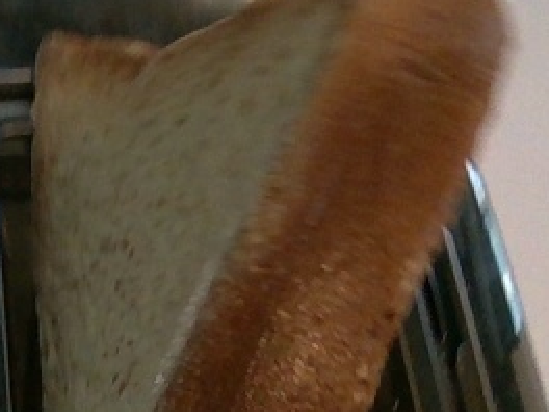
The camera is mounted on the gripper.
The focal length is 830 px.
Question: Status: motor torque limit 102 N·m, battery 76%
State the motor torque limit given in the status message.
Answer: 102 N·m

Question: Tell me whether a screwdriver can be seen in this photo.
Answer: No, there isn't one.

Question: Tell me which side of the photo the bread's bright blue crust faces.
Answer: The crust is brown rather than bright blue, and it faces the right side.

Question: As seen in the photo, which lies farther from the camera: the bread seen at (294, 267) or pixel (437, 323)?
Answer: pixel (437, 323)

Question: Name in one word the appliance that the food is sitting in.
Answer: Toaster

